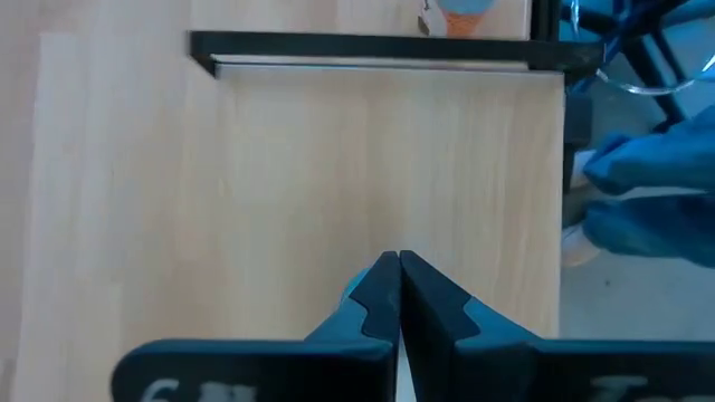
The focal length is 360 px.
depth reading for the surface at 650,64 - 1082 mm.
depth reading for the surface at 610,45 - 1095 mm.
depth reading for the surface at 279,89 - 201 mm.
depth reading for the surface at 65,83 - 346 mm.
depth reading for the surface at 508,290 - 206 mm.
depth reading for the surface at 140,292 - 348 mm.
real distance the surface at 610,45 to the surface at 65,83 - 1344 mm.
the surface at 609,91 depth from viewpoint - 1160 mm.
